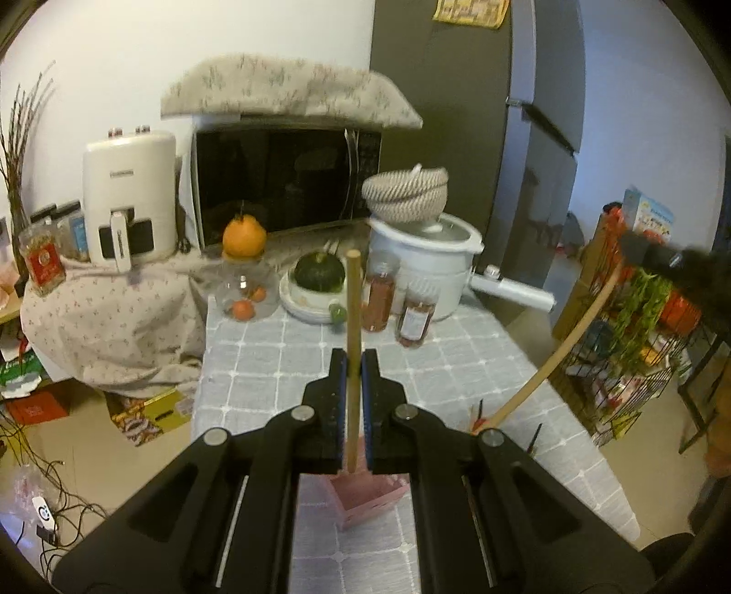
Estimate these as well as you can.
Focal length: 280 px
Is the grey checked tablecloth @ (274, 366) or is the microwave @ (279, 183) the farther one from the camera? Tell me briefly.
the microwave
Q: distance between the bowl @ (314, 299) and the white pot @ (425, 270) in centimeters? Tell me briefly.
Roughly 21 cm.
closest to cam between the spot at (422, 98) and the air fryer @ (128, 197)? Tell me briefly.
That would be the air fryer @ (128, 197).
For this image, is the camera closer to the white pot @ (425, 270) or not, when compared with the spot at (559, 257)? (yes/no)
yes
